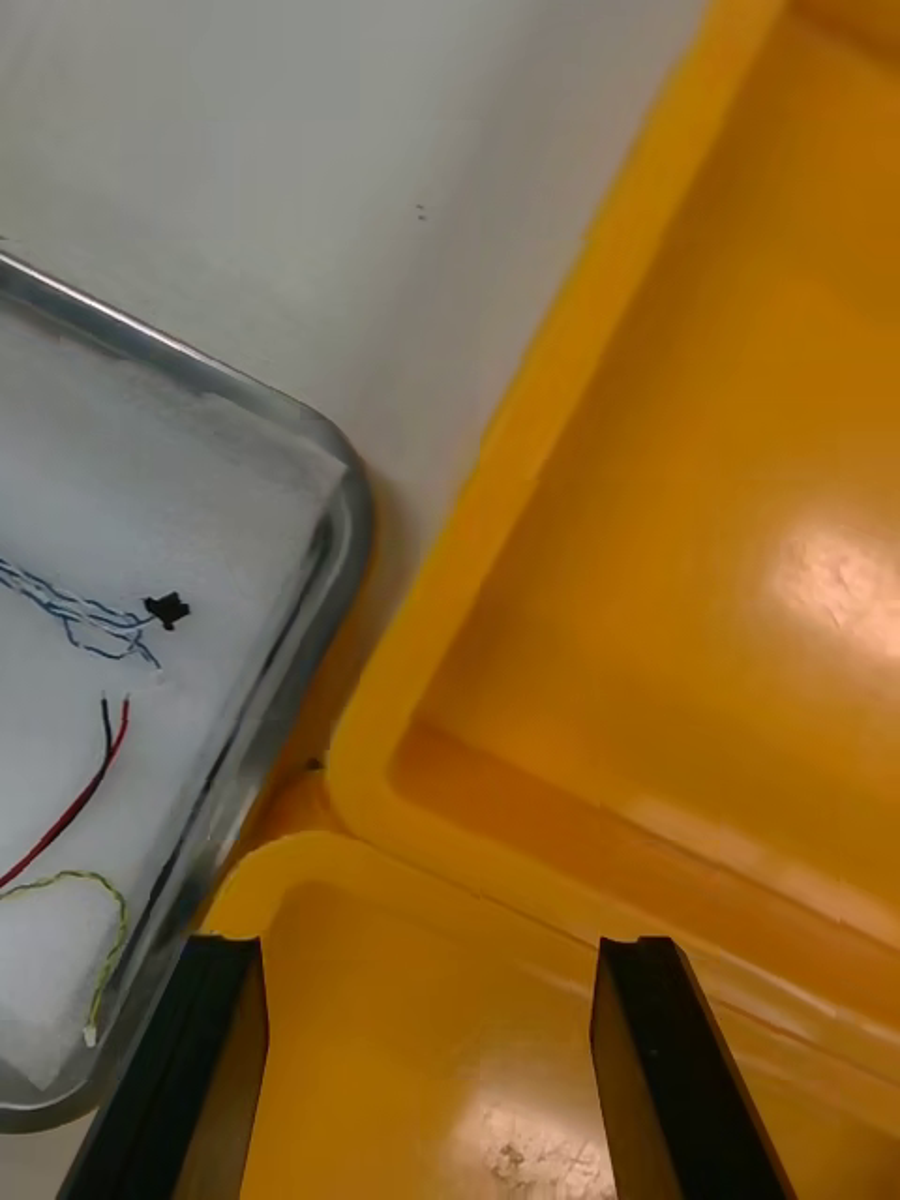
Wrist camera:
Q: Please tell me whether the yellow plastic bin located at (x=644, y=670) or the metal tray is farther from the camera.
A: yellow plastic bin
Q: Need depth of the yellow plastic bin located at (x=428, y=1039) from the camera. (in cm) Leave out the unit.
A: 27.7
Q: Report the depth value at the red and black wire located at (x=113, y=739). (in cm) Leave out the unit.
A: 25.3
